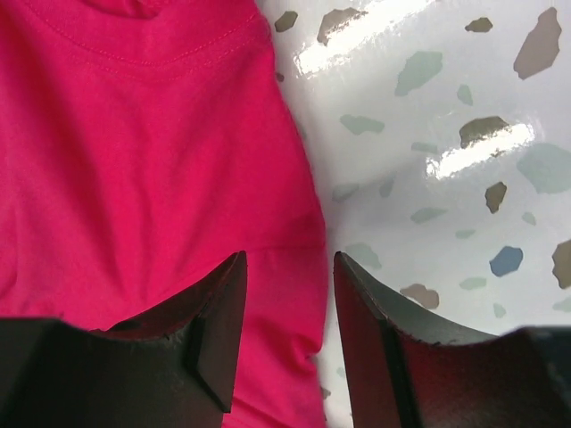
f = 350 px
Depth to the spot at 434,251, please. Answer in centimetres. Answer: 16.3 cm
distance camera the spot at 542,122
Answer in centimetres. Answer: 13.3 cm
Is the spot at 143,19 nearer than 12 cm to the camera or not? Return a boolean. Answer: False
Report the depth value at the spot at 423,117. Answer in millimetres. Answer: 143 mm
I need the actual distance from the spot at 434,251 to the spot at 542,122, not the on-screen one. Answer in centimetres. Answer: 6.7 cm
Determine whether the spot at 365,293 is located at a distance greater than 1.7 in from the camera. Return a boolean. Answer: True
